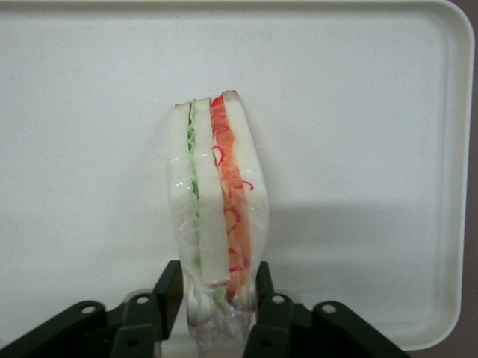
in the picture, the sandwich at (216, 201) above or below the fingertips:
above
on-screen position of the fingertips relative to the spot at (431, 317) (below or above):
above
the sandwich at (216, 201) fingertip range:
52 millimetres
